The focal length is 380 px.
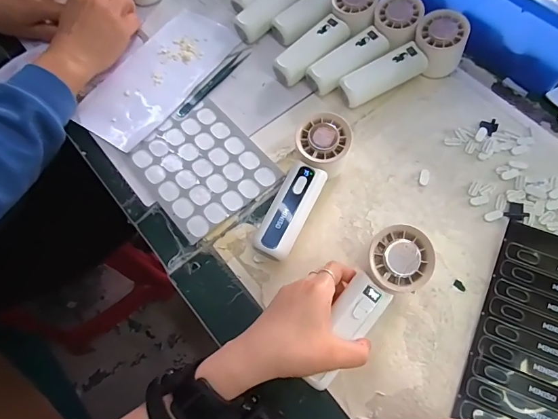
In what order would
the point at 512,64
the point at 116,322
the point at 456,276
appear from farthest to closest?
the point at 116,322 > the point at 512,64 > the point at 456,276

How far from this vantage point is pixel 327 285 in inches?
12.53

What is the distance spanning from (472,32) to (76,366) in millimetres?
1216

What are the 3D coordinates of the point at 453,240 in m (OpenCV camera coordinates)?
(0.181, 0.032, 0.386)

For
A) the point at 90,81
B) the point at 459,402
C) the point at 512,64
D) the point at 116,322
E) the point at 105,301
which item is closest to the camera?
the point at 459,402

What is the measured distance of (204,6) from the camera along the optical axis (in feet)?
1.960

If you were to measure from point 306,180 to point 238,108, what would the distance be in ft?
0.542

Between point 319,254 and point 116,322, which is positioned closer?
point 319,254

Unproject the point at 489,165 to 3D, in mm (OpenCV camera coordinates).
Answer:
(237, -49, 419)

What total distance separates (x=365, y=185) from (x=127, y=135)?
0.293 metres

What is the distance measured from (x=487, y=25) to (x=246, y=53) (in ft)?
1.025

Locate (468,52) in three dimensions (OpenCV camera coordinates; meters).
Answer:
(0.253, -0.207, 0.503)

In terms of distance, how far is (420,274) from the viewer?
0.319 m

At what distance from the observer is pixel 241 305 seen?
0.381 m

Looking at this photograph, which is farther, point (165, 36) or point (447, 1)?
point (165, 36)

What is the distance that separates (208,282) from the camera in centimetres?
39.6

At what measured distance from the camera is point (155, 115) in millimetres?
500

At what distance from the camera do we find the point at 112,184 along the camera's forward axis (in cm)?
46.3

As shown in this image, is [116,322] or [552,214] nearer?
[552,214]

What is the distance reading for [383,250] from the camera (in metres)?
0.322

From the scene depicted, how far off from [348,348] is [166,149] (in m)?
0.319

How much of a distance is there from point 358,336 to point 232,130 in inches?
11.31

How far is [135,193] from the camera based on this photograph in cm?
45.4
